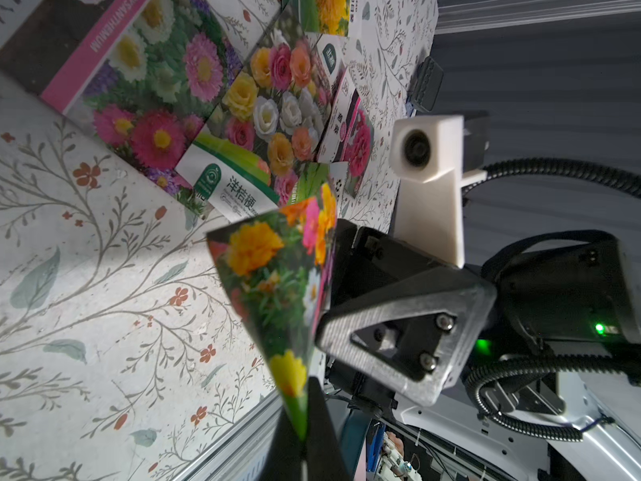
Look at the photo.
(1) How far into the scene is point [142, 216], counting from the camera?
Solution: Point [142, 216] sits about 166 mm away.
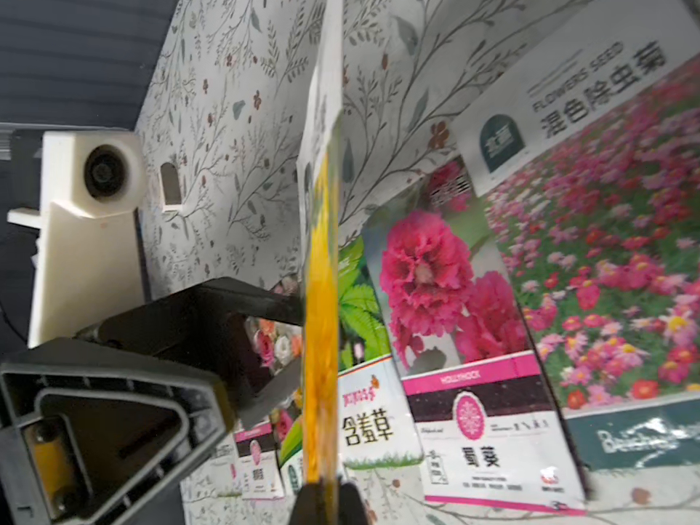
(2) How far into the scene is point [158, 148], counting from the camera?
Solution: Point [158, 148] sits about 770 mm away.
